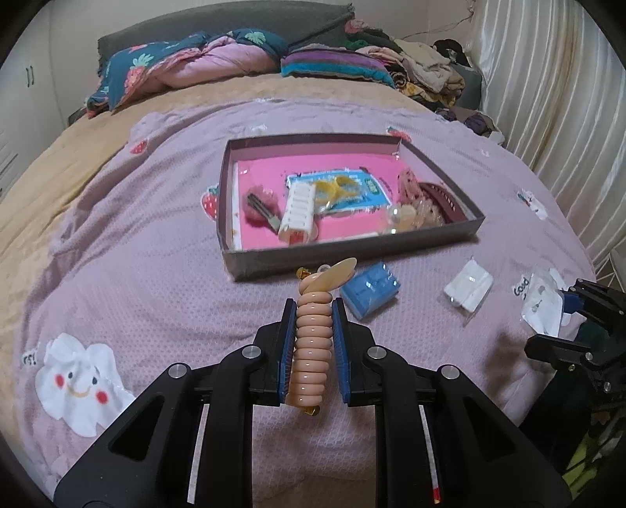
Tell me the distance from the viewpoint to the point at (489, 270). Tell me briefly.
It's roughly 237 mm from the lens.
From where this photo was taken, how far away is the point at (145, 320)? Tell me briefly.
It's 167 mm away.
Would you say the point at (373, 300) is behind the point at (379, 221), depth-wise, from the camera's view?
No
what depth is the point at (503, 330) at
Tell me briefly.
Around 184 mm.
